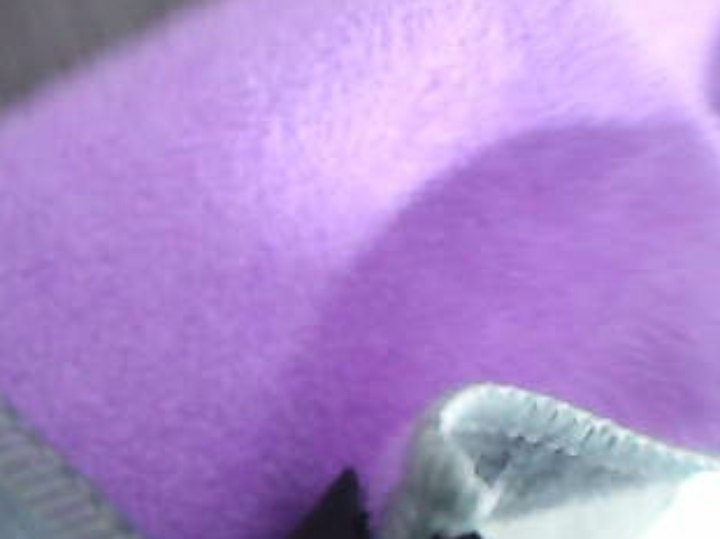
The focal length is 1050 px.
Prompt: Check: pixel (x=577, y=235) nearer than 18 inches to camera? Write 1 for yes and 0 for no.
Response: 1

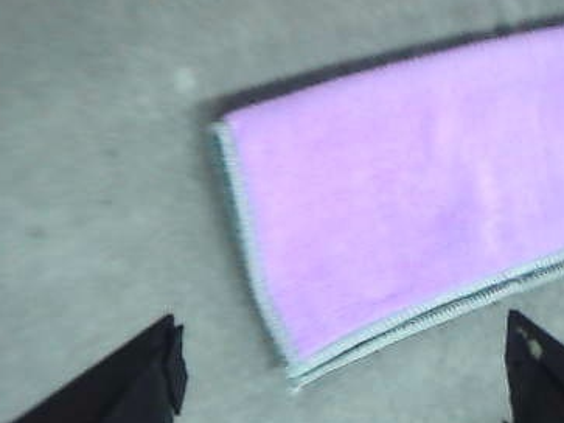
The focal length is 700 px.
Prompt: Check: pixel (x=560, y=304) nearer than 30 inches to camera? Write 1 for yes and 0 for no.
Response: 1

